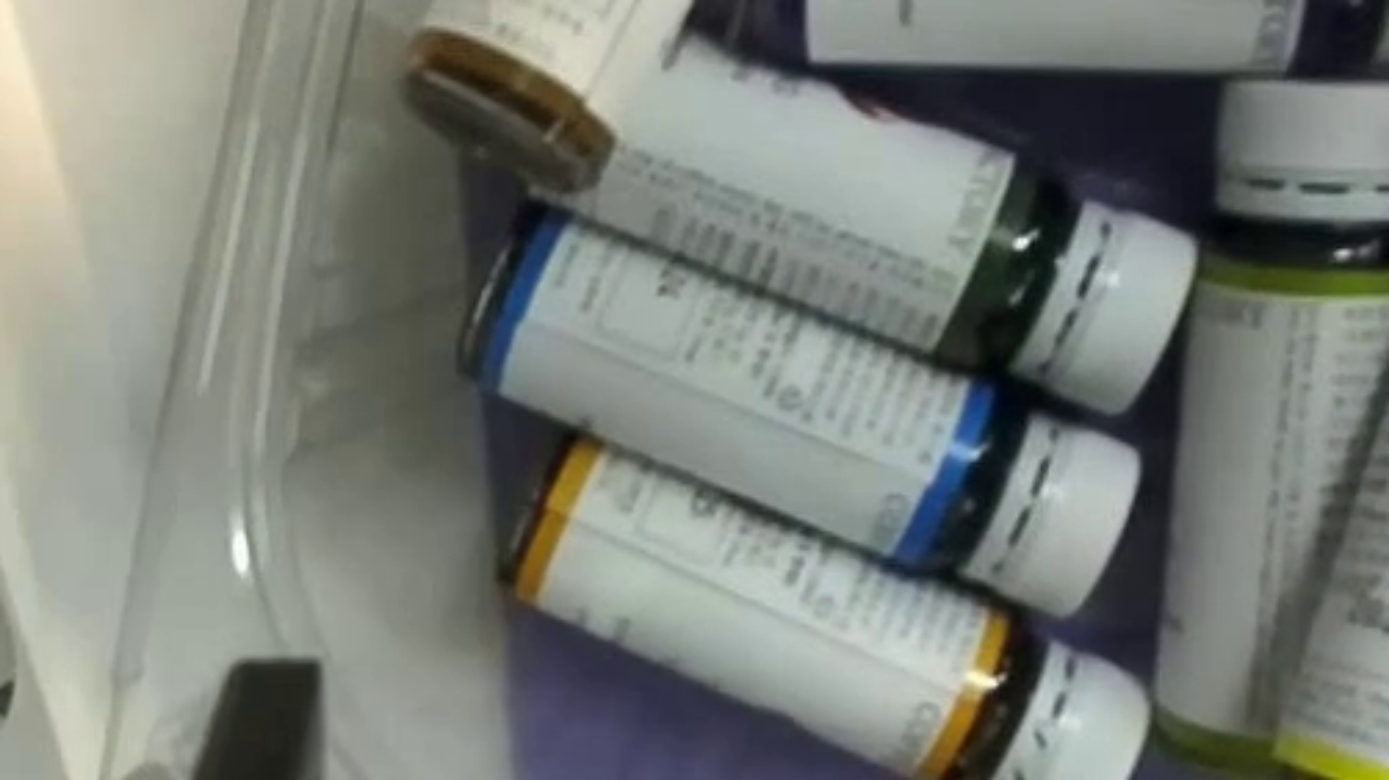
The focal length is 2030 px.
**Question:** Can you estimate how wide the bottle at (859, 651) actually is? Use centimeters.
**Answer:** 2.2 centimeters

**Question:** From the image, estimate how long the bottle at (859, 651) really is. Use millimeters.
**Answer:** 75 millimeters

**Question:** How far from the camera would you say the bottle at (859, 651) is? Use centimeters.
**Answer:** 23.5 centimeters

